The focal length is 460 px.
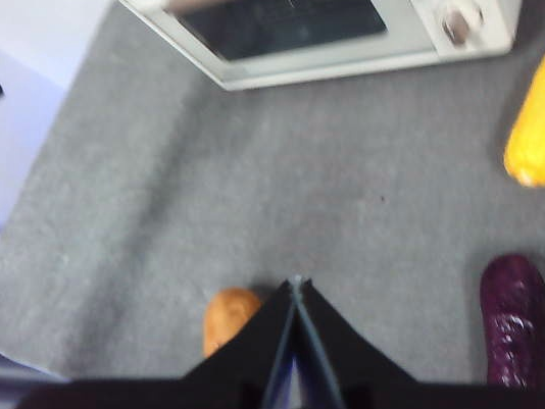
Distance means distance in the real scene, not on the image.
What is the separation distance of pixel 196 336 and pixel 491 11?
1.385 feet

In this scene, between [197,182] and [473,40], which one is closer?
[473,40]

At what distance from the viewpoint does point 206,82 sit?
702mm

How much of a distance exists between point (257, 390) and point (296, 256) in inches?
15.81

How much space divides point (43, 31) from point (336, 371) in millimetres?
1486

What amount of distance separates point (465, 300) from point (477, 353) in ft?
0.13

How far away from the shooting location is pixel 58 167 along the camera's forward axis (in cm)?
86.9

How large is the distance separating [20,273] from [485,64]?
2.493 feet

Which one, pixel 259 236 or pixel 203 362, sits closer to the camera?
pixel 203 362

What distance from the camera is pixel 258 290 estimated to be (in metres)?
0.48

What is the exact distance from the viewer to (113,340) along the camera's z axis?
23.18 inches

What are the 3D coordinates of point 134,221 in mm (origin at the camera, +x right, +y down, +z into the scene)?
(-195, 25, 666)

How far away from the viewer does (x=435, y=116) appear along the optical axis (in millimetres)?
439

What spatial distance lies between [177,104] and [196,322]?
36.0cm

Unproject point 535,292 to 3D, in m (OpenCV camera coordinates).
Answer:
(0.175, 0.059, 0.299)

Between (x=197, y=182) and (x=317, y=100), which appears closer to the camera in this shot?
(x=317, y=100)

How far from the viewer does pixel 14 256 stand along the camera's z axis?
829 mm

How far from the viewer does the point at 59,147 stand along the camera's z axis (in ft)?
2.96

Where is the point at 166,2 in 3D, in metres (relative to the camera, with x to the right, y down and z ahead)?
(-0.101, -0.195, 0.451)

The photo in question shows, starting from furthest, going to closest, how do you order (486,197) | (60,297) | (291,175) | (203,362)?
(60,297), (291,175), (486,197), (203,362)

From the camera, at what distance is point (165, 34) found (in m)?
0.54

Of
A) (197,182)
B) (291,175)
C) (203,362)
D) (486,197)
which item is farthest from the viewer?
(197,182)

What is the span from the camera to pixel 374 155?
18.27 inches
